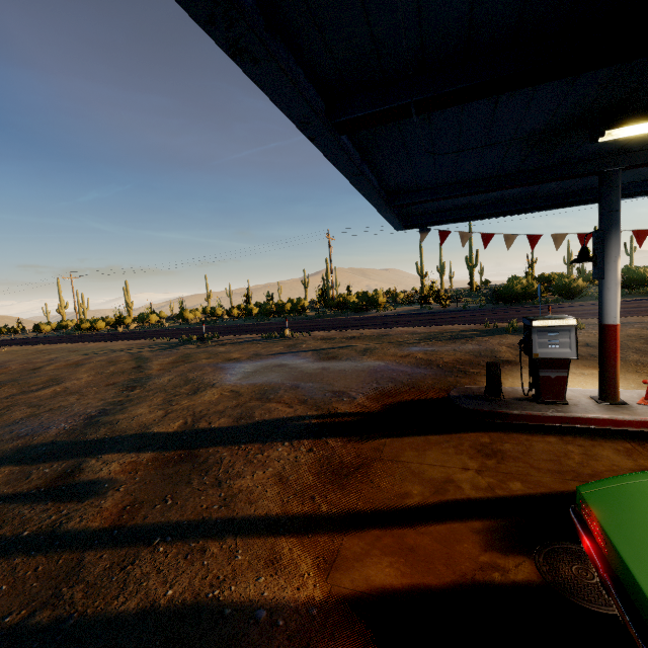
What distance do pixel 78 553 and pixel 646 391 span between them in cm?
841

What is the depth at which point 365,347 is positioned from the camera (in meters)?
13.2

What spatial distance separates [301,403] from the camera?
752 centimetres

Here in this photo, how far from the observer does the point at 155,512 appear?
396 centimetres

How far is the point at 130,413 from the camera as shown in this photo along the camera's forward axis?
774 centimetres

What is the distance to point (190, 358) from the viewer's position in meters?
14.9

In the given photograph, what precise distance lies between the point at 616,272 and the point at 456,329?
1007 centimetres

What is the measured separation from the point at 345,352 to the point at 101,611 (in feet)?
34.0

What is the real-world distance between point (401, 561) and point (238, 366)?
399 inches

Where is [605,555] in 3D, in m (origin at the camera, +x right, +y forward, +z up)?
(1.81, 2.08, -1.49)

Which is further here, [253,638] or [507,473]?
[507,473]

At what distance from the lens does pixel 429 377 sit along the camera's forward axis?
8672 mm

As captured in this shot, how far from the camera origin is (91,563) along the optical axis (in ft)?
10.7

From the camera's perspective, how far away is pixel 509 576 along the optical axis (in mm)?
2727

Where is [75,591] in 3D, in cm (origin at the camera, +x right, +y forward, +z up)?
(-224, 293, -242)

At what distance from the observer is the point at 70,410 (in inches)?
338

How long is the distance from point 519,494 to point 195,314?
57654mm

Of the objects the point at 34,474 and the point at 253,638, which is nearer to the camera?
the point at 253,638

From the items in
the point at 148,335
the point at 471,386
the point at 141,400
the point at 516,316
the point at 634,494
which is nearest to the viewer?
the point at 634,494

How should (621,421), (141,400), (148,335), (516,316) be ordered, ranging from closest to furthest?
(621,421), (141,400), (516,316), (148,335)

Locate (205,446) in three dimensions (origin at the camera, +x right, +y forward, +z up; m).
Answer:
(-2.08, 5.67, -2.14)

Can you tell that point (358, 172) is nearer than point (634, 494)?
No

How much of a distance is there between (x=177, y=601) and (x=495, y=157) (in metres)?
6.52
